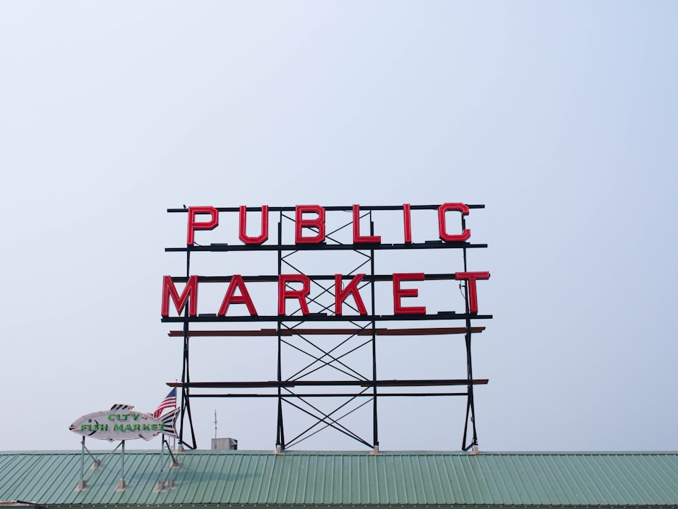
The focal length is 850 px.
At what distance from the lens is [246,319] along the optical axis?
38.5 metres

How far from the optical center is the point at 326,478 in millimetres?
33497

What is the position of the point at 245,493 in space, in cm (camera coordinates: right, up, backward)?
(-357, -913, -3250)

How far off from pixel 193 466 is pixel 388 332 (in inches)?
406

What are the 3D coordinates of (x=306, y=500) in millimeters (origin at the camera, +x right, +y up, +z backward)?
(-1238, -9253, -32139)

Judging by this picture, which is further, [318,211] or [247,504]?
[318,211]

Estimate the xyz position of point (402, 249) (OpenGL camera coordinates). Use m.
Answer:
(2.94, 0.25, -39.75)

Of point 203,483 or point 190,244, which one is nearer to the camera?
point 203,483

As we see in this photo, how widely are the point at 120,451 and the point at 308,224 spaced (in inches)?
517

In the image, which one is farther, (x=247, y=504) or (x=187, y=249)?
(x=187, y=249)

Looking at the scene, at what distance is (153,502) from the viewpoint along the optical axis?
31941 mm

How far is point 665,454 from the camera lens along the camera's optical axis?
3572cm

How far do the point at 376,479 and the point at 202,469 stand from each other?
7.07m

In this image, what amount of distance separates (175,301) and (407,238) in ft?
36.3

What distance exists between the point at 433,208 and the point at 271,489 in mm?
15251

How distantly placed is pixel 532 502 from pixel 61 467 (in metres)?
18.8

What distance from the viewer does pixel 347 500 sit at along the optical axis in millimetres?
31996

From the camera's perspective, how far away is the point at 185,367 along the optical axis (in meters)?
37.9

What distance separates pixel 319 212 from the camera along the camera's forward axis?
40240mm

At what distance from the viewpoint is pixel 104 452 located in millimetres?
35639

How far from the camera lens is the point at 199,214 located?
40.3 meters
